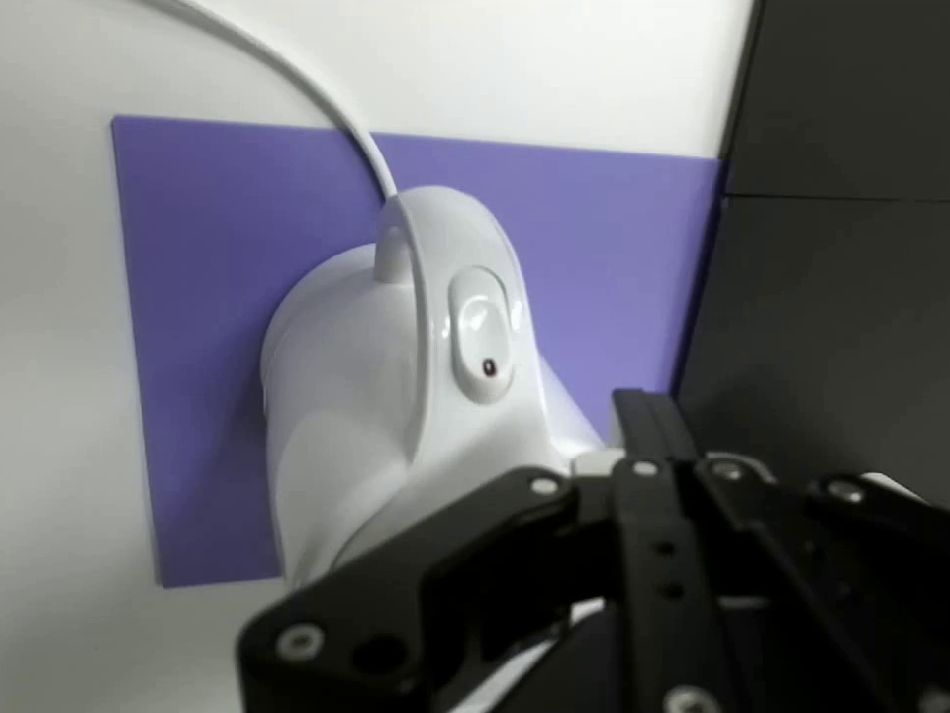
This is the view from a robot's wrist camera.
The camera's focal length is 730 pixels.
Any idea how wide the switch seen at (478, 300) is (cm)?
1.7 cm
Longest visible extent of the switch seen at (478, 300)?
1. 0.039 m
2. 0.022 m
1
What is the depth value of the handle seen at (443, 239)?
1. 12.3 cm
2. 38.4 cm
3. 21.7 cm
3
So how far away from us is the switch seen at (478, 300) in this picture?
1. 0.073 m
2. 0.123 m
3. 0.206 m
3
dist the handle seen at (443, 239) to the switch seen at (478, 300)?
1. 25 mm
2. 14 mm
1
